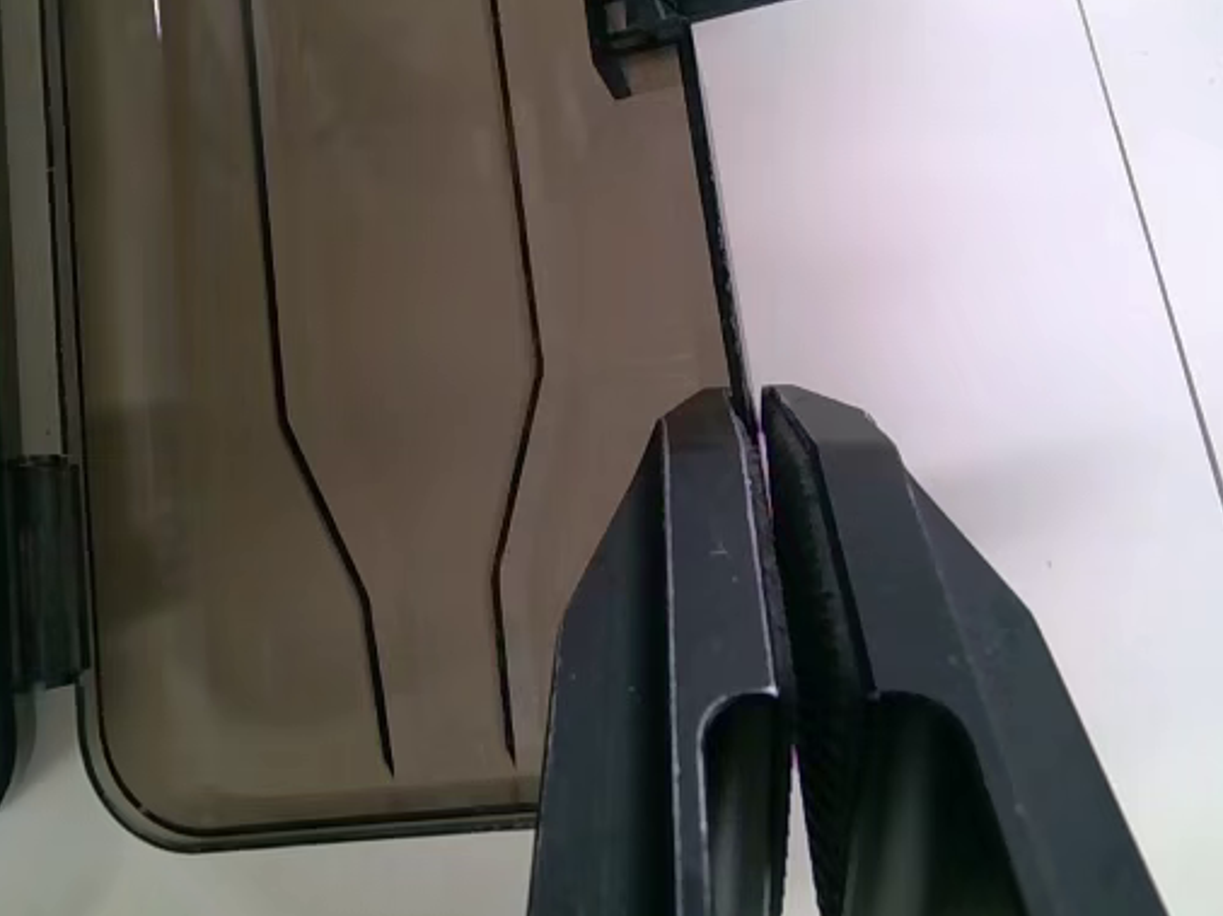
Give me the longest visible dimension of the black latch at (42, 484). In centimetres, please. 3.2
